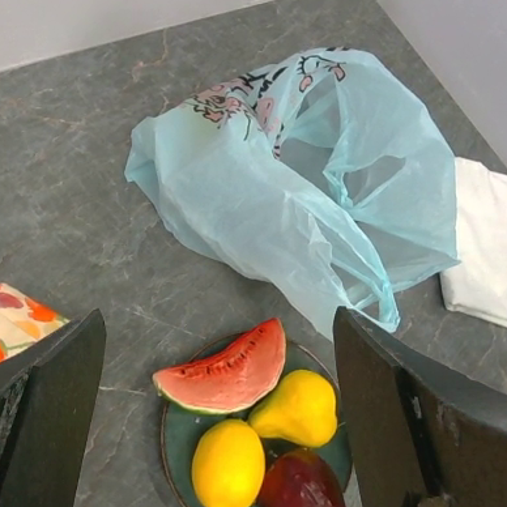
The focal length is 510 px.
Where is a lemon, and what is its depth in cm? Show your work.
Pixel: (228, 465)
Opposite edges: (191, 469), (264, 469)
Span in pixels = 264 - 191 = 73 px
Real span ≈ 6.7 cm
Distance from the camera = focal length × real span / span in pixels = 510 × 6.7 / 73 = 46.8 cm
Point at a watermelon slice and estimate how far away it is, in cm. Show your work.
Pixel: (221, 370)
Opposite edges: (216, 352), (243, 410)
Span in pixels = √((243 - 216)² + (410 - 352)²) = 64 px
Real span ≈ 6.2 cm
Distance from the camera = focal length × real span / span in pixels = 510 × 6.2 / 64 = 49.4 cm
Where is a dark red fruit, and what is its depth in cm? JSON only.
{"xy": [305, 497], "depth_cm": 45.8}
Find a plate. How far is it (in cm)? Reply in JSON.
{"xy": [177, 427], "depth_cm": 50.0}
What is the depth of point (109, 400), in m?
0.510
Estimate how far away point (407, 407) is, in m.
0.090
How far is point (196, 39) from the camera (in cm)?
72.7
